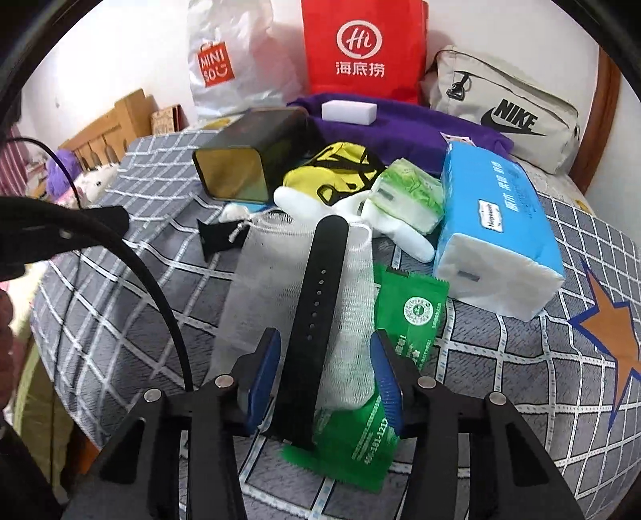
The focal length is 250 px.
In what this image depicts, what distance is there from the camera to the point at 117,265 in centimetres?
17.9

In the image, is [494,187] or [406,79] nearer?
[494,187]

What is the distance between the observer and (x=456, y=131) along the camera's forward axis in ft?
1.092

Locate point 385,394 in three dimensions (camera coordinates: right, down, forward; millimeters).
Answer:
(22, 45, 82)

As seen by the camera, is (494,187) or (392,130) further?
(392,130)

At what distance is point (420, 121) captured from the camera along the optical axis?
353 millimetres

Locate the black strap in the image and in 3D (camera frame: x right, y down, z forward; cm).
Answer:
(316, 295), at (-0.5, 1.2, 13.1)

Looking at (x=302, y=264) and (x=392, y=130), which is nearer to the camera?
(x=302, y=264)

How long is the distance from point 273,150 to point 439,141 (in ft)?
0.871

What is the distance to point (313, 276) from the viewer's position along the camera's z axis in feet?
0.442

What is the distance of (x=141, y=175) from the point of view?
29.9 centimetres

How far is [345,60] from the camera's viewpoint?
33.8 cm

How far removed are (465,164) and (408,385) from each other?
17.8 cm

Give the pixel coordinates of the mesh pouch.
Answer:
(352, 319)

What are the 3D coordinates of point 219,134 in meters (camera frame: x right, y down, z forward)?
(-0.107, -0.140, 0.205)

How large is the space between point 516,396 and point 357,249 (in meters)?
0.139

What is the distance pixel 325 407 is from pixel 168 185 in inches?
12.43

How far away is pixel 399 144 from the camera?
0.235 m

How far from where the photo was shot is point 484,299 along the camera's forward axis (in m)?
0.139
